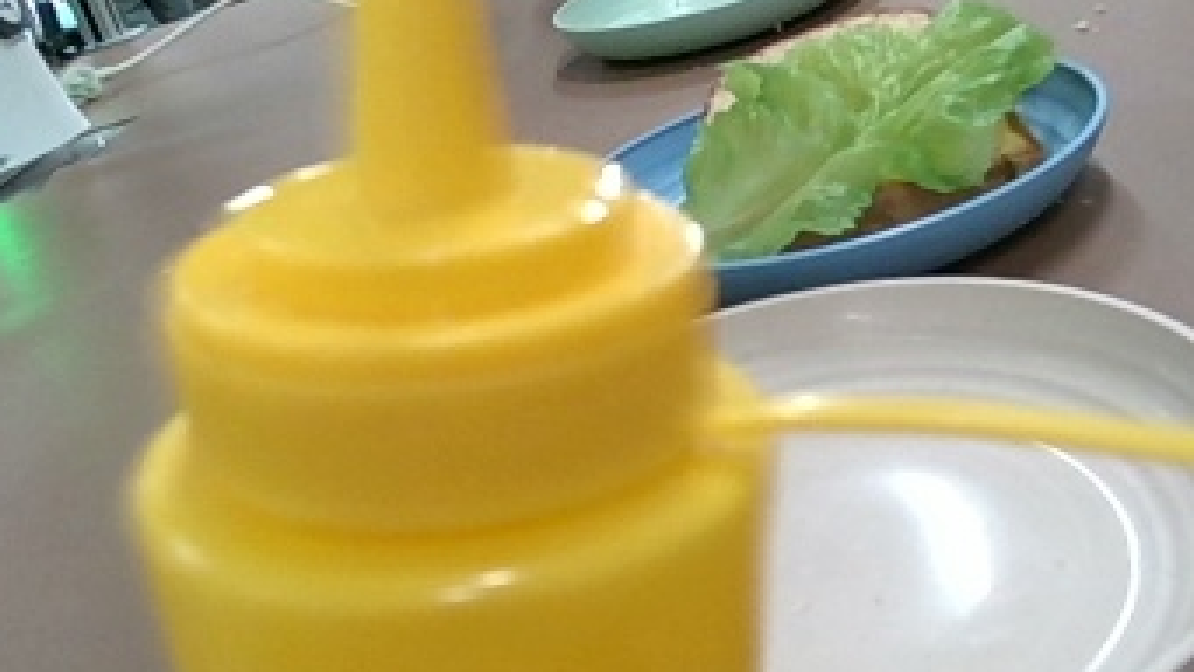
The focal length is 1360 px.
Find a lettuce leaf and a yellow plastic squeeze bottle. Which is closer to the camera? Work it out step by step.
Lettuce leaf: at (877, 106), depth ≈ 47.9 cm
Yellow plastic squeeze bottle: at (449, 509), depth ≈ 8.4 cm
Comparison: 8.4 < 47.9
Closer: yellow plastic squeeze bottle
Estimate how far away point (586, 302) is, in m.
0.083
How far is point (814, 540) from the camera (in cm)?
31.0
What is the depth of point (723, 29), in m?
0.762
